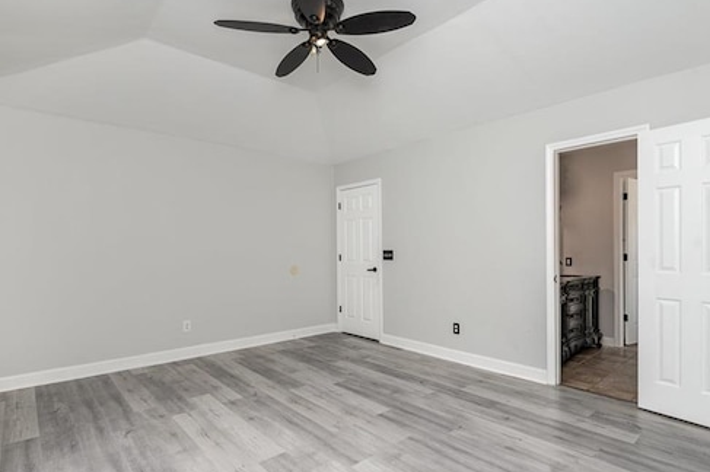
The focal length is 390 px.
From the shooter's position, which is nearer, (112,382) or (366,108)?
(112,382)

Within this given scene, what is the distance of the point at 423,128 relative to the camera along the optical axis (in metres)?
4.36

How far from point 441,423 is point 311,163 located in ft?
13.0

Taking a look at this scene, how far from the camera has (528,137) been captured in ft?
12.0

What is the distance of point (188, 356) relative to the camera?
4.33m

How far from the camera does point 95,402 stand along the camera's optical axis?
305 cm

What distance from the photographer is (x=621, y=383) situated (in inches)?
137

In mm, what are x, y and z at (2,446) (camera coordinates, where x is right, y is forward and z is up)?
(-2221, 2355, -1330)

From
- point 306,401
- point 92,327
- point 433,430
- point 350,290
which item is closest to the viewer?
point 433,430

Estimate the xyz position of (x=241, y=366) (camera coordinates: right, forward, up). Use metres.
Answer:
(-1.20, 4.02, -1.38)

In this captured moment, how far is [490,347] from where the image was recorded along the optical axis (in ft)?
12.7

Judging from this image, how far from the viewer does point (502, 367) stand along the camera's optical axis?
12.3ft

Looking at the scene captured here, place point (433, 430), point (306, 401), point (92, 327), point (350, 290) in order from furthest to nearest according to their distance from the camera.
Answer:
point (350, 290) → point (92, 327) → point (306, 401) → point (433, 430)

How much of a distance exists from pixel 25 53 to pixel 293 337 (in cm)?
394

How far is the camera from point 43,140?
3.63 m

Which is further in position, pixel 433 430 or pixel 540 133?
pixel 540 133

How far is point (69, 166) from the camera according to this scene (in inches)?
148

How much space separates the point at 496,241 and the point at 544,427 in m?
1.79

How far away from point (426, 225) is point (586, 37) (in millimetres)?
2265

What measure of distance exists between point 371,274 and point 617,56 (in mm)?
3403

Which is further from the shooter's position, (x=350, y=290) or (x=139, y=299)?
(x=350, y=290)

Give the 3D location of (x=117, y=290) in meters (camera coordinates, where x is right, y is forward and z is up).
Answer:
(-2.45, 3.95, -0.57)

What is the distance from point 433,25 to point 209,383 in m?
3.60
